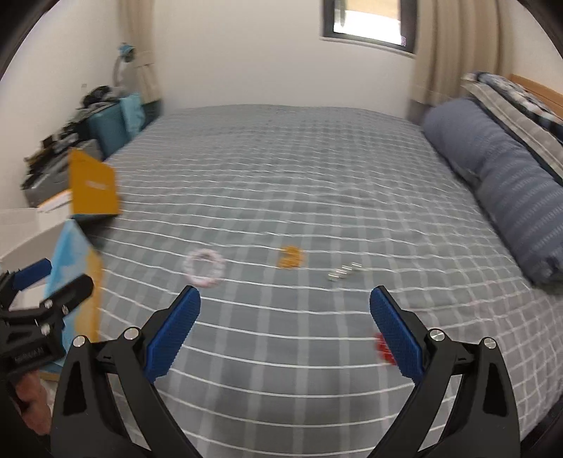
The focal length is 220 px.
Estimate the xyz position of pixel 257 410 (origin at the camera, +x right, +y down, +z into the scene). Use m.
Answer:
(-0.032, 0.194, 0.172)

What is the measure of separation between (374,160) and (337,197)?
28.3 centimetres

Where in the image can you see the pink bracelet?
[205,266]

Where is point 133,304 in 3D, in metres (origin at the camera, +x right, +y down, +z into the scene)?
(-0.234, 0.114, 0.254)

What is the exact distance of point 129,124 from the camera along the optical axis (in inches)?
32.42

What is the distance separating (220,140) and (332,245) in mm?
648

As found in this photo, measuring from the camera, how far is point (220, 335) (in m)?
0.239

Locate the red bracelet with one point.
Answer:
(382, 347)

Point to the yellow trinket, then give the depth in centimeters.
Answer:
(290, 257), 33.7 centimeters

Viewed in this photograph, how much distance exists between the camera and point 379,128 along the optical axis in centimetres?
82.9

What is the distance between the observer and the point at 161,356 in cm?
6.3

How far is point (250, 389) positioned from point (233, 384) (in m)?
0.020

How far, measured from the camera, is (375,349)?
0.227 m

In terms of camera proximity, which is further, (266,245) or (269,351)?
(266,245)

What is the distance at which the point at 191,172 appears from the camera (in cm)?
58.5

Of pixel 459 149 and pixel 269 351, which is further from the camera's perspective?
pixel 459 149

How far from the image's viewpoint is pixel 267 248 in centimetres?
35.4

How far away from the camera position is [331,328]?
25.0 cm

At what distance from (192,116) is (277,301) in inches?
42.57

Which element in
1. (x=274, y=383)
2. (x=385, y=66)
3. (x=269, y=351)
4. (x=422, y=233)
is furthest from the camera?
(x=385, y=66)
